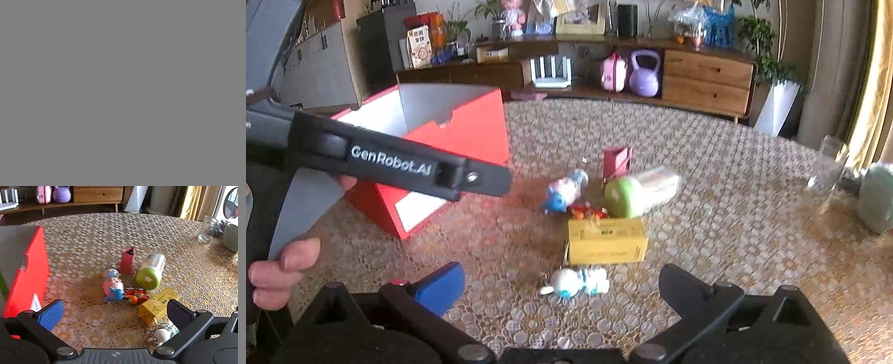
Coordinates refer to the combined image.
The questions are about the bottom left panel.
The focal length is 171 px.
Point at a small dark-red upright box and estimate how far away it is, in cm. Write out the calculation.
Location: (127, 260)
Edge pixels: (125, 274), (128, 248)
Span in pixels = sqrt((128 - 125)**2 + (274 - 248)**2) = 26 px
True span ~ 5.3 cm
Depth = focal length * true span / span in pixels = 171 * 5.3 / 26 = 34.9 cm
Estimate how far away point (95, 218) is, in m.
0.551
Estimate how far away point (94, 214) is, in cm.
57.1
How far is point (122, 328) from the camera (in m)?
0.248
